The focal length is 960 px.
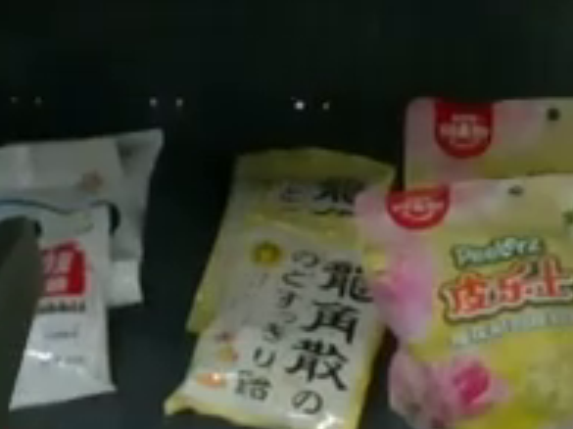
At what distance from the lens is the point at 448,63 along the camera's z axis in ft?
2.39

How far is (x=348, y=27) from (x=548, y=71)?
0.502 ft

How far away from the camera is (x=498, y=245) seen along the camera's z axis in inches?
20.72

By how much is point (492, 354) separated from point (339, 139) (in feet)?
0.94

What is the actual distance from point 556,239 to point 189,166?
0.38 m

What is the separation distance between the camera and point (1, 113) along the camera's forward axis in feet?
2.75

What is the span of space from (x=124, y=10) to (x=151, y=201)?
154 millimetres

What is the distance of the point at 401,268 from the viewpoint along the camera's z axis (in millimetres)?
539

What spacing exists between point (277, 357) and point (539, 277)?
0.20 meters

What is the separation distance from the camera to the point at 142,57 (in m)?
0.77

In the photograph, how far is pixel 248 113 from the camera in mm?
793

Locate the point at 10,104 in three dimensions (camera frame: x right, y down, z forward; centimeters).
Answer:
(-22.8, -9.0, 82.7)

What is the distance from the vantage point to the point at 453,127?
21.99 inches

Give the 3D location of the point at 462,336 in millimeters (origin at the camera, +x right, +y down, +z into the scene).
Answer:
(105, 72, 556)

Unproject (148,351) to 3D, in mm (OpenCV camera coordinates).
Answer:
(-97, 99, 691)

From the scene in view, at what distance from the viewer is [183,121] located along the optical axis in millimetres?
810

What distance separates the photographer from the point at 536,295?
1.779ft

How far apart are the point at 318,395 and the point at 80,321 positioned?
0.18 m
